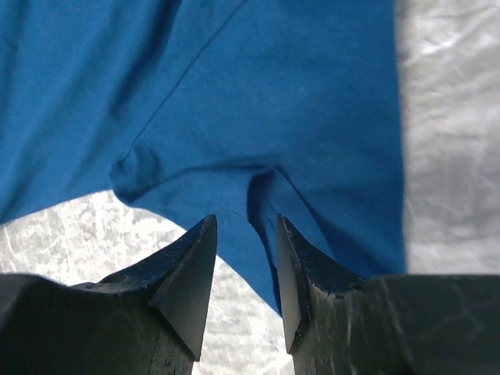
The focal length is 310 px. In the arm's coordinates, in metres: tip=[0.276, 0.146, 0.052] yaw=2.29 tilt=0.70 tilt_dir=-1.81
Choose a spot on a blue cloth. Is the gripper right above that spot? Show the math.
Blue cloth: pixel (244, 111)
Going straight down, the gripper lands at: (277, 197)
Offset right in the image ≈ -0.020 m
Offset up in the image ≈ 0.050 m
Image right, in the arm's axes = (cos(yaw), sin(yaw)) = (cos(2.29), sin(2.29)) = (-0.659, 0.752)
Image up, in the arm's axes = (-sin(yaw), cos(yaw)) = (-0.752, -0.659)
Move = offset right × image right + offset up × image up = -0.020 × (-0.659, 0.752) + 0.050 × (-0.752, -0.659) = (-0.024, -0.048) m
New position = tip + move = (0.276, 0.146) + (-0.024, -0.048) = (0.252, 0.098) m
Length of the move = √((-0.024)² + (-0.048)²) = 0.054 m
Lined up (within 0.02 m)? 0.054 ≥ 0.02, so no
